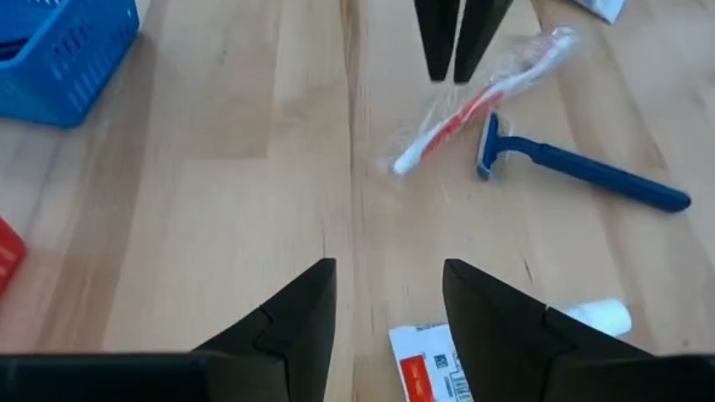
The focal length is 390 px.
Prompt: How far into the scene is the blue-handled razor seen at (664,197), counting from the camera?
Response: 0.208 meters

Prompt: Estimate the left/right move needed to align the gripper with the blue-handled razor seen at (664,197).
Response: right by 0.154 meters

